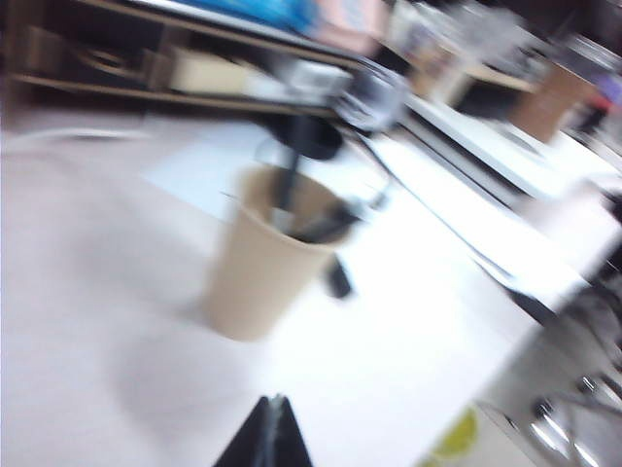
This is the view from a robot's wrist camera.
### Tell me the distance from the camera to the marker at (338, 280). I need it in centimetres.
The depth is 35.4 cm.

### Tell me the distance from the camera to the cup at (261, 263). I need it in centimetres.
The depth is 23.1 cm.

### Tell me the distance from the camera to point (195, 226). I need it in centimetres.
The depth is 33.9 cm.

### Tell me the distance from the camera to point (137, 281). I need it in centimetres.
The depth is 27.4 cm.

### Tell me the distance from the camera to point (456, 307). I need it in centimetres.
The depth is 41.4 cm.

### Tell me the distance from the camera to point (435, 66). I need it in centimetres.
The depth is 74.3 cm.

### What is the depth value of point (144, 202)? I need it in centimetres.
Roughly 33.3 cm from the viewpoint.

### Which of point (488, 413) and point (246, 276) is the camera farther from?
Point (488, 413) sits farther back.

